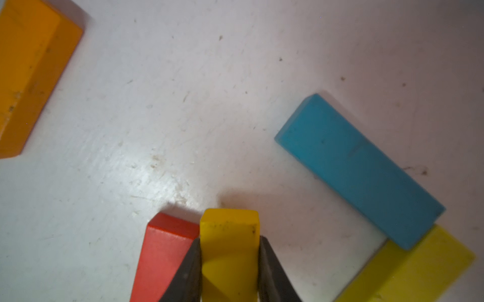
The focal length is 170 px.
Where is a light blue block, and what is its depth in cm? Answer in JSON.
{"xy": [318, 136], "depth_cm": 8.7}
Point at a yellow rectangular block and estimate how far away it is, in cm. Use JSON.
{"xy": [39, 36], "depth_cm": 8.6}
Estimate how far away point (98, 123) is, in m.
0.102
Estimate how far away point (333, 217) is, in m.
0.108
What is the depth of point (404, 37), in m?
0.095
